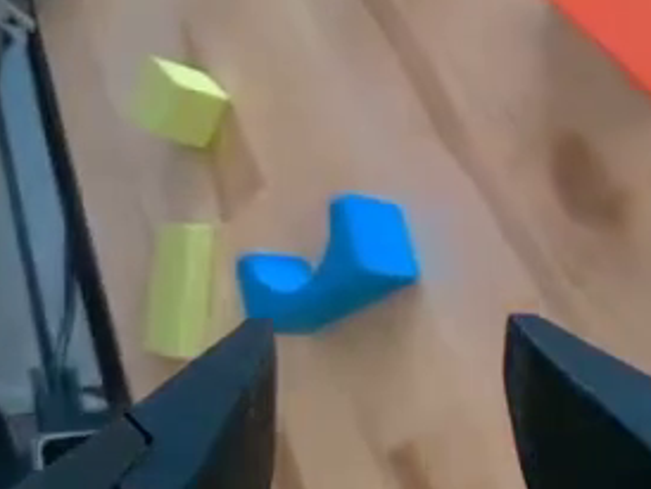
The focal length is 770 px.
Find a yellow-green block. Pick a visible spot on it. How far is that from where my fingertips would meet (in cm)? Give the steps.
Where the fingertips would meet: pixel (400, 347), depth ≈ 10.9 cm
Yellow-green block: pixel (181, 98), depth ≈ 35.2 cm
Forward = object depth - fingertip depth = 35.2 - 10.9 = 24.3 cm
Right of the fingertips ≈ -7.6 cm
Down from the fingertips ≈ -7.2 cm
Total distance = √(forward² + right² + down²) = √(24.3² + (-7.6)² + (-7.2)²) = 26.5 cm
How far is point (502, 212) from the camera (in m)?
0.254
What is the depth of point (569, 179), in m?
0.239
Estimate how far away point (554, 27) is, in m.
0.249
